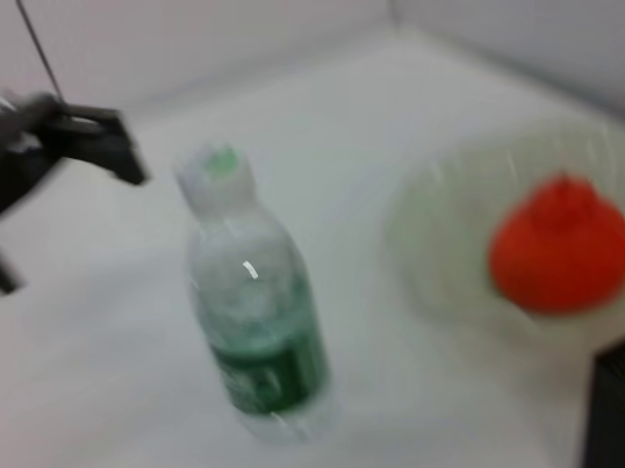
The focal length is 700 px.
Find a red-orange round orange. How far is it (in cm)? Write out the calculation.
Pixel: (564, 246)
Edges: (519, 306), (608, 202)
Span in pixels = sqrt((608 - 519)^2 + (306 - 202)^2) = 137 px
Real span: about 8.0 cm
Distance = focal length * real span / span in pixels = 700 * 8.0 / 137 = 40.9 cm
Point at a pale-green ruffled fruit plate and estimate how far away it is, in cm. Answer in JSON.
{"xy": [439, 232], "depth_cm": 50.2}
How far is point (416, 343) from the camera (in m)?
0.44
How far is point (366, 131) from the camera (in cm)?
67.7
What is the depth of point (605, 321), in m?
0.42
